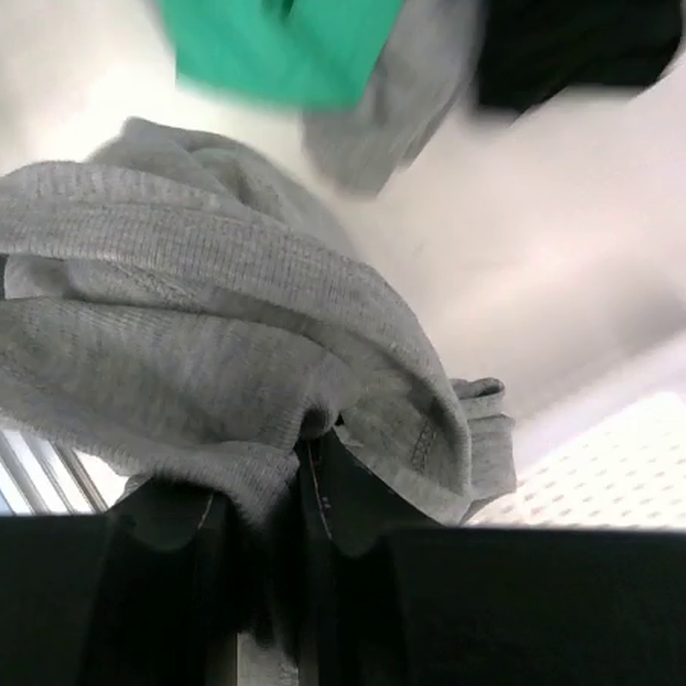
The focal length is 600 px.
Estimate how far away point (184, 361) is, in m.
0.11
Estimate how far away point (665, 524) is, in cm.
37.3
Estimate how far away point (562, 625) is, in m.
0.03
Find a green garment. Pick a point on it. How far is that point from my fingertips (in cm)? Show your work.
Where the fingertips would meet: at (268, 412), depth ~ 14.9 cm
Green garment: at (283, 37), depth ~ 36.5 cm
Forward = object depth - fingertip depth = 36.5 - 14.9 = 21.6 cm
Right of the fingertips ~ 0.7 cm
Down from the fingertips ~ -20.6 cm
Straight-line distance = sqrt(forward**2 + right**2 + down**2) = sqrt(21.6**2 + 0.7**2 + (-20.6)**2) = 29.9 cm
